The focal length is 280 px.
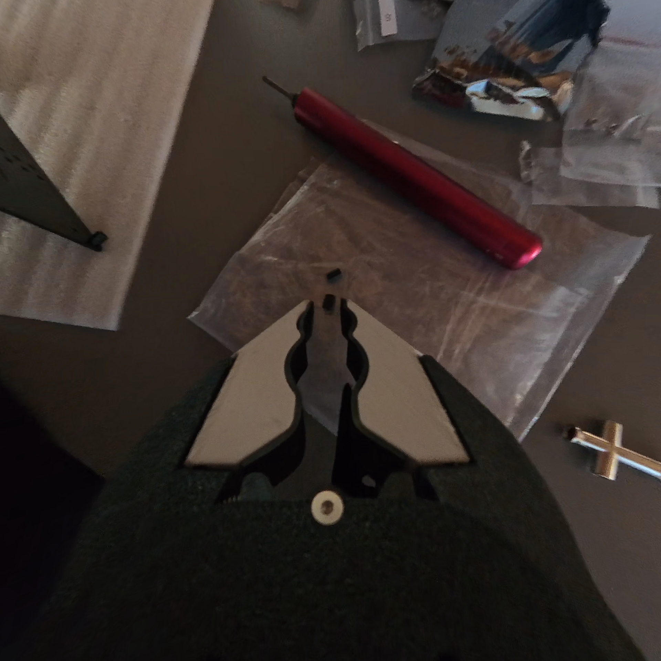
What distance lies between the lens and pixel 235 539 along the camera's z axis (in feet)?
0.155

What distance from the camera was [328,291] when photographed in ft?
0.523

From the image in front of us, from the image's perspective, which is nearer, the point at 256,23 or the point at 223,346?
the point at 223,346

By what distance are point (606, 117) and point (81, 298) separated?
323 millimetres

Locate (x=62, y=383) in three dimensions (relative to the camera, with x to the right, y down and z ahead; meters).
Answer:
(-0.158, 0.031, 0.164)

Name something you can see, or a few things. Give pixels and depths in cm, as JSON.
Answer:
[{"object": "plastic bag", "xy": [429, 304], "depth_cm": 15.3}]

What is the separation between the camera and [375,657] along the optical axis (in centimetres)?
3.6

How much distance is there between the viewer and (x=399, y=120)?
17.6 centimetres

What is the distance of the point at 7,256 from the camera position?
0.596 ft

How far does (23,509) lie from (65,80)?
29.0cm

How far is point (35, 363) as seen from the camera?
168mm

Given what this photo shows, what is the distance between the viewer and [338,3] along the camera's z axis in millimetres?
199

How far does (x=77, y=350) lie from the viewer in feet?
0.547

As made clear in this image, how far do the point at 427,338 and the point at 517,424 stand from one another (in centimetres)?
5.9

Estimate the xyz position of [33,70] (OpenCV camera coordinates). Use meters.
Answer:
(-0.227, -0.199, 0.212)

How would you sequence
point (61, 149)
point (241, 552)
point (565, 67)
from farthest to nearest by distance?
point (61, 149) > point (565, 67) > point (241, 552)

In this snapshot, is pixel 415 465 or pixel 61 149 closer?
pixel 415 465

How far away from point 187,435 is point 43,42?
34.8 centimetres
